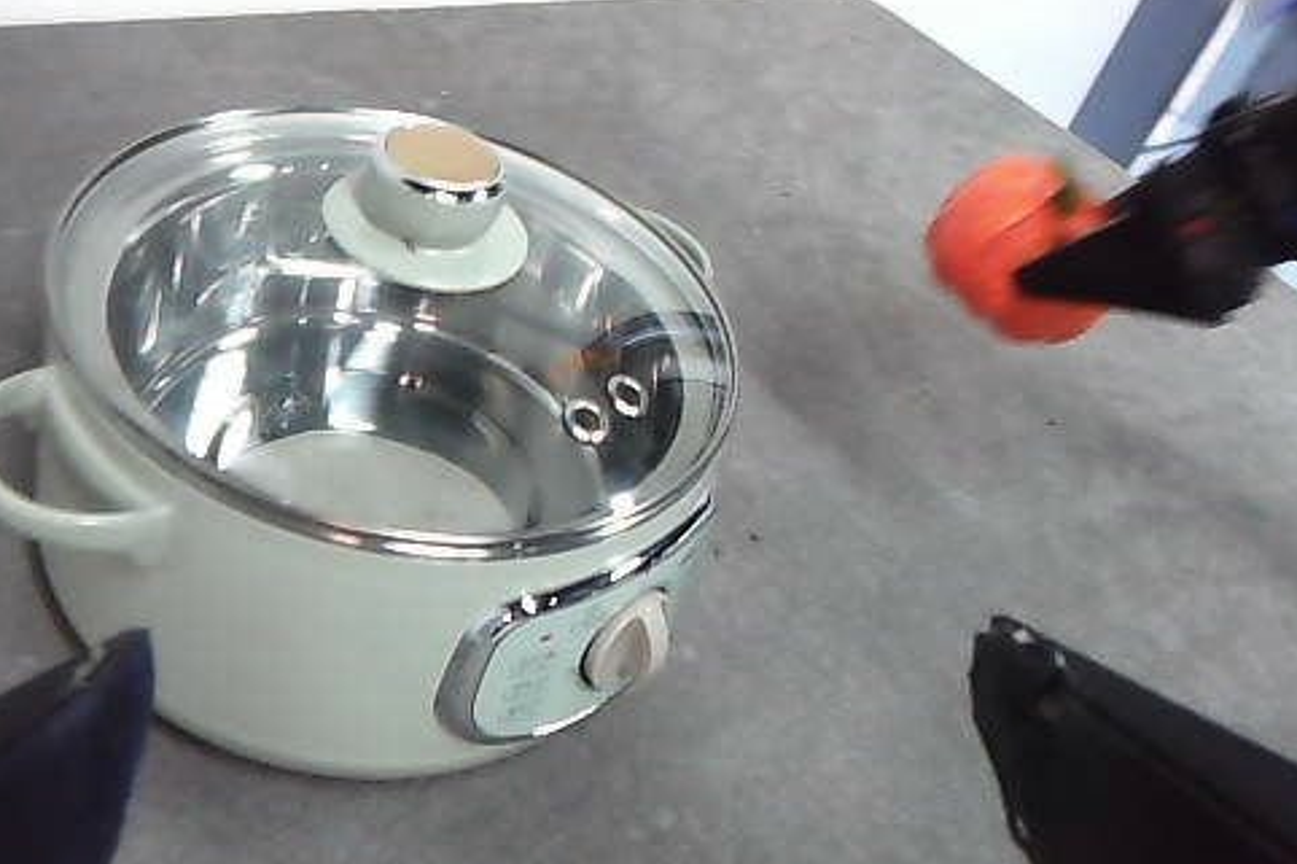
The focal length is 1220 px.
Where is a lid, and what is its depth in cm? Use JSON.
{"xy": [396, 335], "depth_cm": 52.8}
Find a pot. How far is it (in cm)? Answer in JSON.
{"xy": [378, 402], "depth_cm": 55.1}
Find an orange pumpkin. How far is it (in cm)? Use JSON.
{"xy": [1018, 205], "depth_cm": 50.7}
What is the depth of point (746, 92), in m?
0.966
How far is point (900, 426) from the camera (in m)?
0.680
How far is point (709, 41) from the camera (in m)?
1.026
